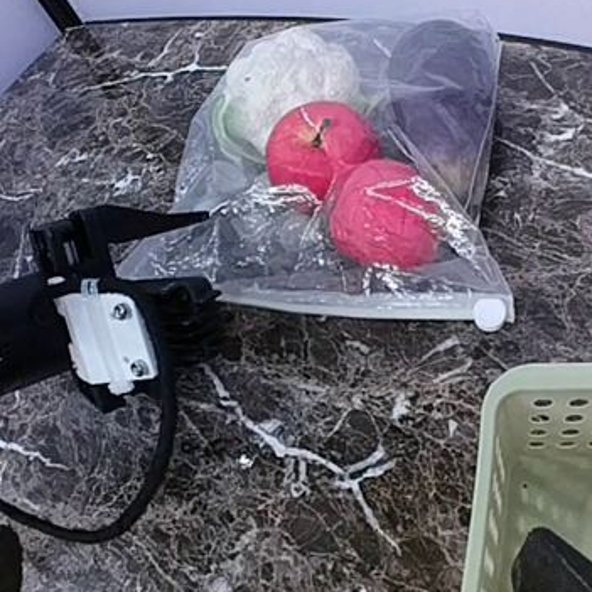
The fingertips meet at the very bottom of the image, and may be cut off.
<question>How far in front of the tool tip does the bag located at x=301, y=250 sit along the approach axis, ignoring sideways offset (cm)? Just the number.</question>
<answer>27</answer>
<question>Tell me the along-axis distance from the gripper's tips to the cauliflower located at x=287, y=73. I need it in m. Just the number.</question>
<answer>0.35</answer>
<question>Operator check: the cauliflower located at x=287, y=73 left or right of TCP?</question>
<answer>right</answer>
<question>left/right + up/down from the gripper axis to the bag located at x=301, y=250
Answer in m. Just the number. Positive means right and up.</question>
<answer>(0.02, -0.05)</answer>
